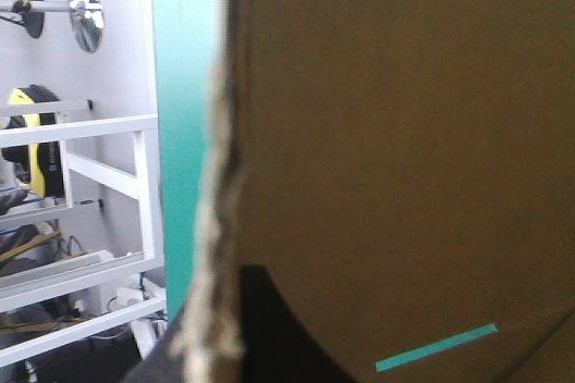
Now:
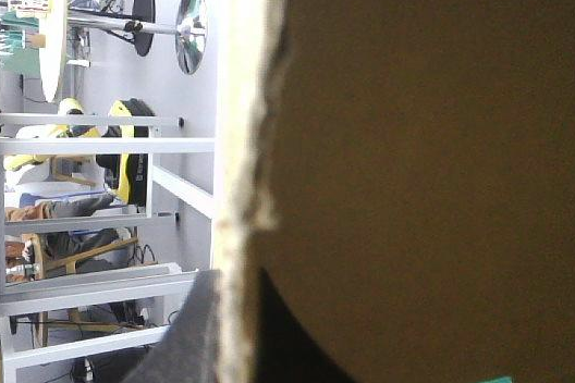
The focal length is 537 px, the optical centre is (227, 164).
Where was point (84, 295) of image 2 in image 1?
[12, 298]
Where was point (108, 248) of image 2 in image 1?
[29, 246]
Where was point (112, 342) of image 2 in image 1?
[52, 340]
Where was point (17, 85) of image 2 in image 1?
out of view
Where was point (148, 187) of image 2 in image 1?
[65, 176]
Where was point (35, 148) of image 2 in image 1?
out of view
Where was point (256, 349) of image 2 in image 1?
on the gripper
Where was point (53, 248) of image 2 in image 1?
out of view
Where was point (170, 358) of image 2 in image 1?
on the gripper
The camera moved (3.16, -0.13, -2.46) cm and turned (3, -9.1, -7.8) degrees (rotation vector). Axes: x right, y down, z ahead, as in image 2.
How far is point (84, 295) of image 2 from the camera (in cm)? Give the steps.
Match in image 1: (12, 298)
Lens distortion: small
With the camera's turn undone = (12, 298) rotated by (-3, 9.1, 7.8) degrees = (86, 297)
Parallax in x = 86 - 84 = 2 px, too small to triangulate
Depth by eye ≈ 237.6 cm
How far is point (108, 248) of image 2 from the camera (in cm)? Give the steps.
Match in image 1: (29, 246)
Lens distortion: small
With the camera's turn undone = (29, 246) rotated by (-3, 9.1, 7.8) degrees = (109, 250)
Parallax in y = 250 - 248 = 2 px, too small to triangulate
Depth by eye ≈ 410.4 cm
